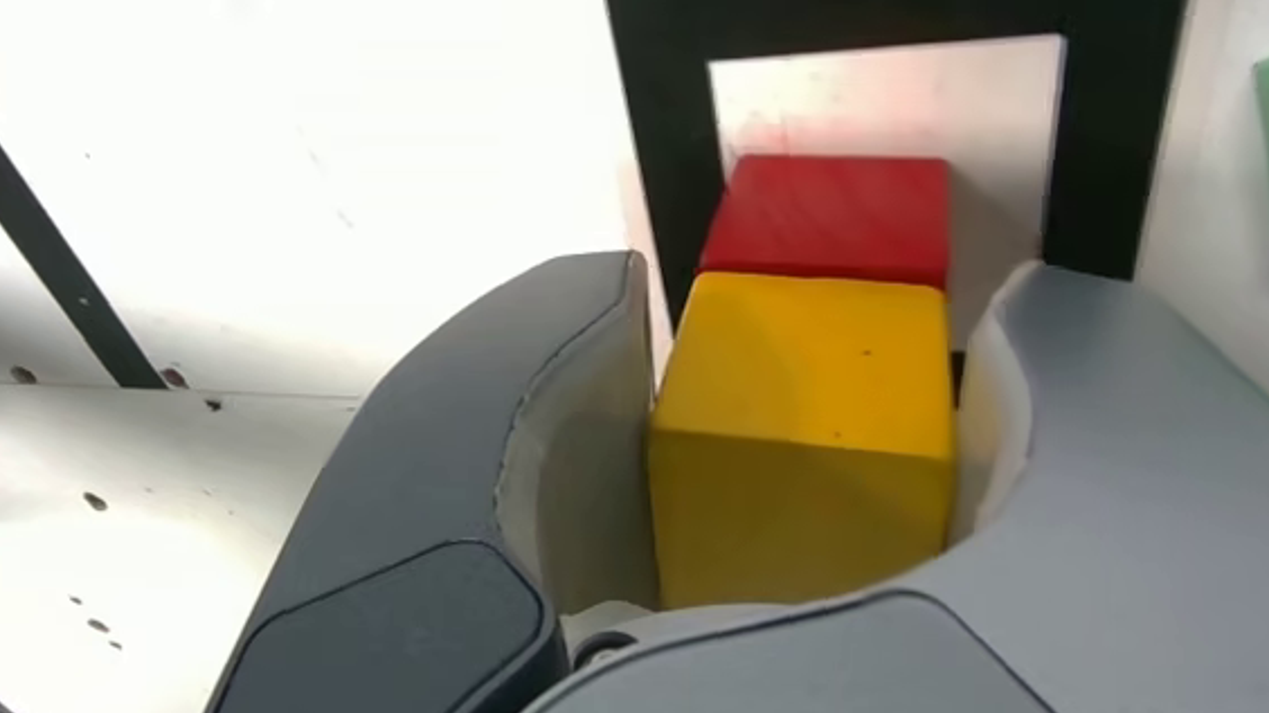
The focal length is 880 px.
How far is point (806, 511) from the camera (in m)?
0.115
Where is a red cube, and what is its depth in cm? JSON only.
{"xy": [829, 217], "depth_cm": 15.1}
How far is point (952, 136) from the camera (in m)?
0.163
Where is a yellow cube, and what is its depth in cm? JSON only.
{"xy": [804, 441], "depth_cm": 11.1}
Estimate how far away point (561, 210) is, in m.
0.196
